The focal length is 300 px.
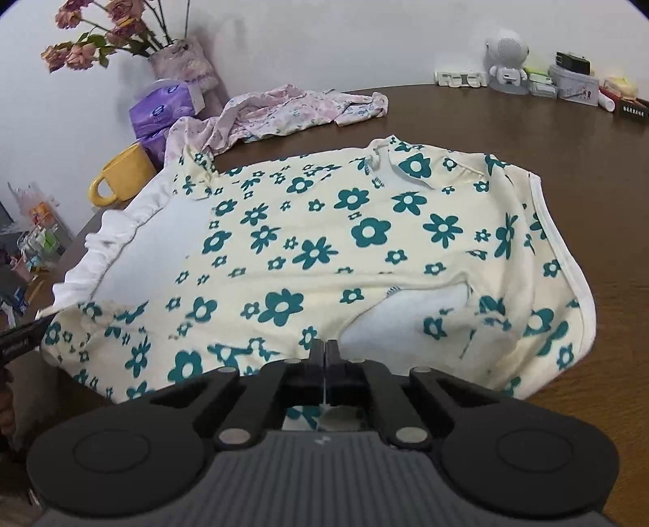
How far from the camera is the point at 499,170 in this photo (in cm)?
19.1

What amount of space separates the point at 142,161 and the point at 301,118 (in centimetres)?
30.6

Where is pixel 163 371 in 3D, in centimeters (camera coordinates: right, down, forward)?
(-11.6, 7.0, 18.8)

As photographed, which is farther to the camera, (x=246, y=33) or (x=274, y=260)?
(x=246, y=33)

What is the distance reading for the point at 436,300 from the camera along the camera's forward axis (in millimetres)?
172

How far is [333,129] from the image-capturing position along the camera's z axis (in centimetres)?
41.1

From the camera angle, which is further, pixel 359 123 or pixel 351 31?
pixel 351 31

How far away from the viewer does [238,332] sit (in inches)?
7.66

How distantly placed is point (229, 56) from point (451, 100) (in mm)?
512

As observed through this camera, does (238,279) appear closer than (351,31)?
Yes

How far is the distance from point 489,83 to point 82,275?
779mm

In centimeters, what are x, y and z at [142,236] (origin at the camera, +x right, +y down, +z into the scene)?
(-23.5, -4.8, 33.9)

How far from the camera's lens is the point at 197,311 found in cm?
21.9

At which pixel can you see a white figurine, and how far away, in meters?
(507, 61), 0.385 meters

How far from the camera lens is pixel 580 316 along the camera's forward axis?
11.2 centimetres

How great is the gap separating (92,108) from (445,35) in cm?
108.0

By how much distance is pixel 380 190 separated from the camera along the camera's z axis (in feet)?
0.87

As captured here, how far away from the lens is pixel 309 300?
200mm
